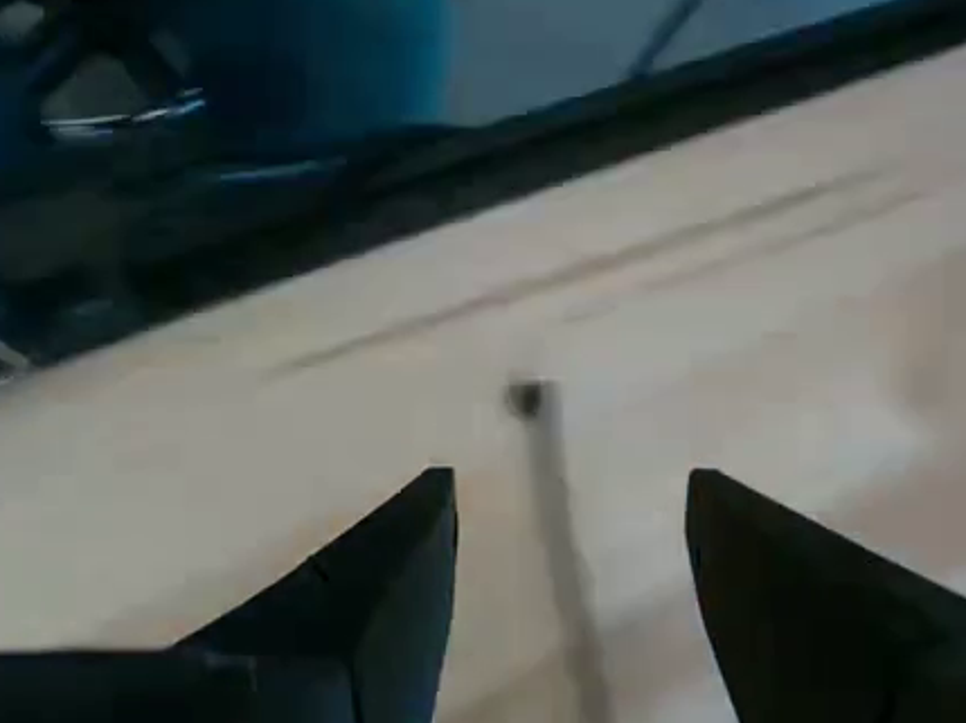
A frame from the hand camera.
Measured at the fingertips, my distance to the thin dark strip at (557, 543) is 4 cm.
